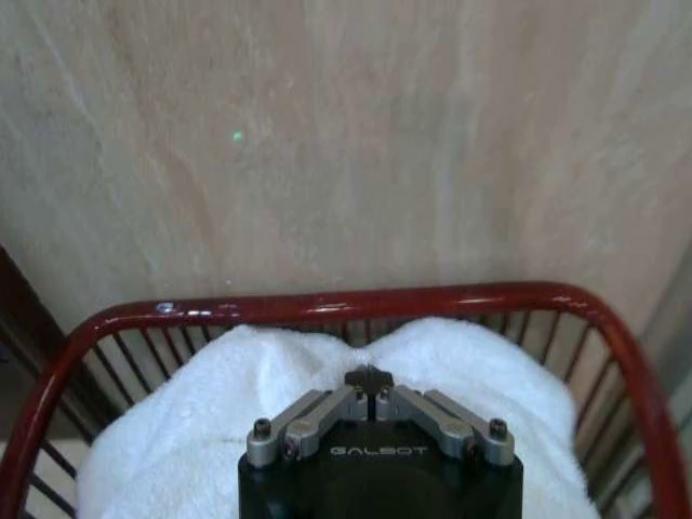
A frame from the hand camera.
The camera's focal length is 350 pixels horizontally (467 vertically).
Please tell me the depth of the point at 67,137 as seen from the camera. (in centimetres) 23.4 centimeters
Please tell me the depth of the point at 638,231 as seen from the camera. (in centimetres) 26.3 centimeters
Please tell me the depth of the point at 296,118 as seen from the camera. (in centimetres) 23.0 centimeters
